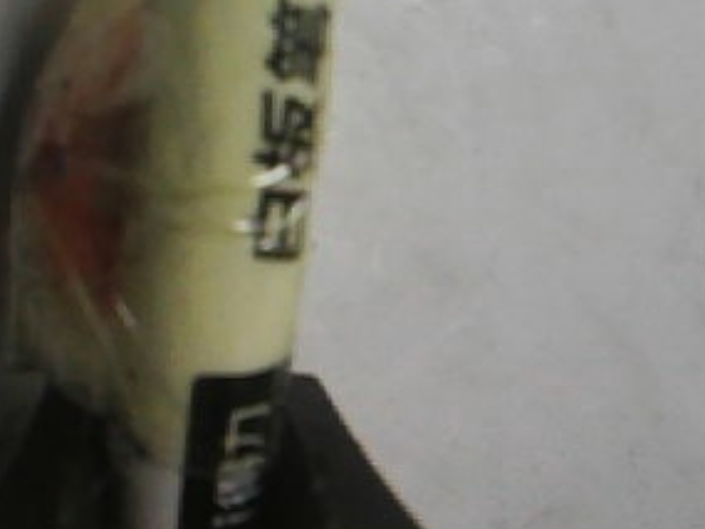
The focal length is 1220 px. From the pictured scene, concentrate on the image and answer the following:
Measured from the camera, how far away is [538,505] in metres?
0.171

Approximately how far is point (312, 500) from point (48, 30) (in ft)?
0.159

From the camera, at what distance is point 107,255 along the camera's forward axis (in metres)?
0.087

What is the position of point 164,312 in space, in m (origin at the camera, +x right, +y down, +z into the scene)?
(-0.013, 0.003, 0.084)

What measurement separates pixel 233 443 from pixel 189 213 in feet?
0.057

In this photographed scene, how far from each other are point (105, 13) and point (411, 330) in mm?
69

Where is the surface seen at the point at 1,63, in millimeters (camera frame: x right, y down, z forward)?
(-32, -18, 107)

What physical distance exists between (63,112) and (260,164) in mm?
19

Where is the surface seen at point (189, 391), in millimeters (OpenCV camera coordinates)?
(-11, 9, 86)

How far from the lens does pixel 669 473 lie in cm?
18.5

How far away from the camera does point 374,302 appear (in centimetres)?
14.4

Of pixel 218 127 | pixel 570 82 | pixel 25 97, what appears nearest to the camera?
pixel 218 127

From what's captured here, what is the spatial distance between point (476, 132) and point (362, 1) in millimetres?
24

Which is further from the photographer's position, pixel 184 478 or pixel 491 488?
pixel 491 488

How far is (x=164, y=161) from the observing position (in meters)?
0.082

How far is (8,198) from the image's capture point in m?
0.112

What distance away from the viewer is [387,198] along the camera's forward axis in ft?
0.459

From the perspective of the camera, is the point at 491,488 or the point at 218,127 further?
the point at 491,488

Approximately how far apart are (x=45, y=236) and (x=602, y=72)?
83 millimetres

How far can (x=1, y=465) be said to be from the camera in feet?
0.394

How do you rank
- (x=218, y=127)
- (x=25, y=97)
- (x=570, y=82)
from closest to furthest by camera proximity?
(x=218, y=127) → (x=25, y=97) → (x=570, y=82)

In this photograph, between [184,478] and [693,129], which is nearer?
[184,478]

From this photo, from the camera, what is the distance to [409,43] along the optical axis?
0.135 m
